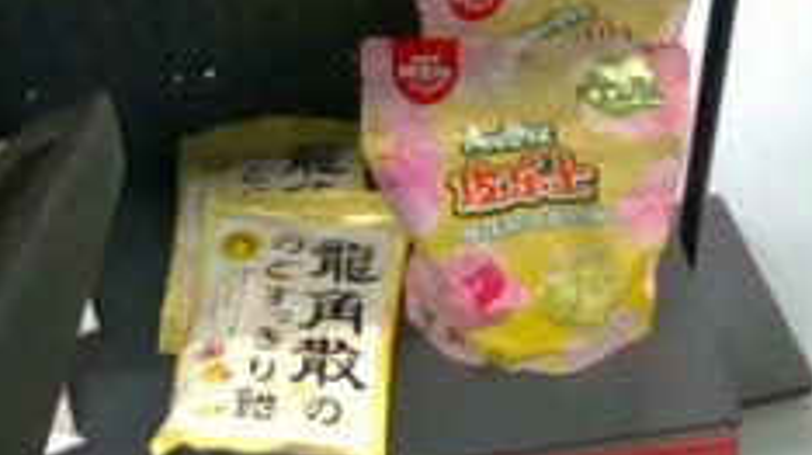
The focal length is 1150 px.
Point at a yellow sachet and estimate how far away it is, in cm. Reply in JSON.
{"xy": [300, 262], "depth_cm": 72.3}
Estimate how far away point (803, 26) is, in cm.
167.9
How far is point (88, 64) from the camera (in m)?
0.789
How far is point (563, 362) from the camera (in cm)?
69.0
